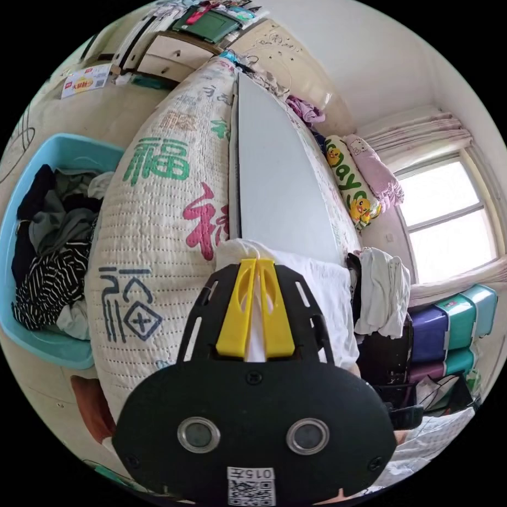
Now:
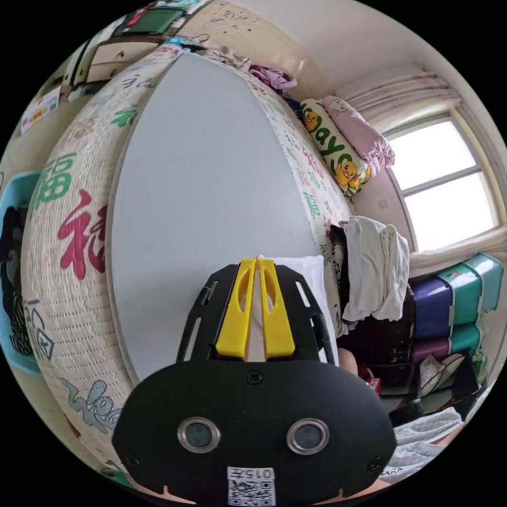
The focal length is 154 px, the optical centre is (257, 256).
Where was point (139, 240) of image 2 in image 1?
[259, 239]
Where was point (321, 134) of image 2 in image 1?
[341, 170]
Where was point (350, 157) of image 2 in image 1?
[365, 194]
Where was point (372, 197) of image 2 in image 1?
[379, 231]
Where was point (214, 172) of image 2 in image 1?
[289, 201]
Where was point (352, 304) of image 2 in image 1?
[362, 319]
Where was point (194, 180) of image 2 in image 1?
[281, 204]
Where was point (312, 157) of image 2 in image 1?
[334, 192]
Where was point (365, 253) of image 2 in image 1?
[375, 278]
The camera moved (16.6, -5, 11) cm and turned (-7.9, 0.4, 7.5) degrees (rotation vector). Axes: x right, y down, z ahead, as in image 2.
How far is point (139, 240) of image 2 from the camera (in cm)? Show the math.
Same point in image 1: (259, 239)
Lens distortion: too large to triangulate
Depth ≈ 18.3 cm
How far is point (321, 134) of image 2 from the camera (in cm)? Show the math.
Same point in image 1: (341, 170)
Lens distortion: too large to triangulate
Depth ≈ 129.9 cm
